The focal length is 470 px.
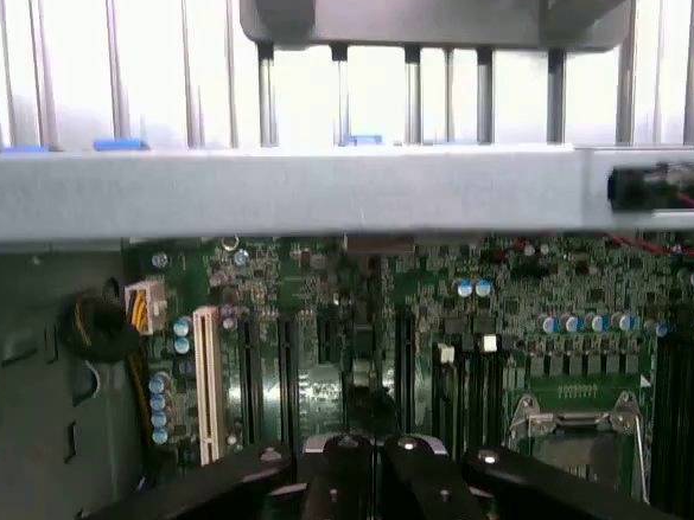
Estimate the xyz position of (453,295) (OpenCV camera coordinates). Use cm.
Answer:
(5.6, 1.9, 24.7)

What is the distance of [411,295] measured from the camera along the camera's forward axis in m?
0.25

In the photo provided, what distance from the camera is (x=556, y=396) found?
0.25 metres

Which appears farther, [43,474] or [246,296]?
[246,296]

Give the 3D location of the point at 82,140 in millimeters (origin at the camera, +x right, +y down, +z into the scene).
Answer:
(-142, -64, 249)

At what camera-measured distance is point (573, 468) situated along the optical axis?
0.841 feet

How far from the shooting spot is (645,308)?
9.83 inches

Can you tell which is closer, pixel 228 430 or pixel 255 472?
pixel 255 472

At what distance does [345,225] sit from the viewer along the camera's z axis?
9.1cm

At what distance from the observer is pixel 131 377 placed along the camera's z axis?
24.0cm

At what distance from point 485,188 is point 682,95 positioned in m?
0.25

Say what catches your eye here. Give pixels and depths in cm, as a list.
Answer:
- motherboard [360, 328]: 24.4 cm

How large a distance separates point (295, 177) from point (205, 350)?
17.1 centimetres

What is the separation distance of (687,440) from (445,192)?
0.26 m

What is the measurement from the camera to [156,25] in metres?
0.25

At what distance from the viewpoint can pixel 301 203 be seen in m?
0.09

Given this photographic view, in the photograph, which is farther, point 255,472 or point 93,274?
point 93,274

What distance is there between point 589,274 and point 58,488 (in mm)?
259
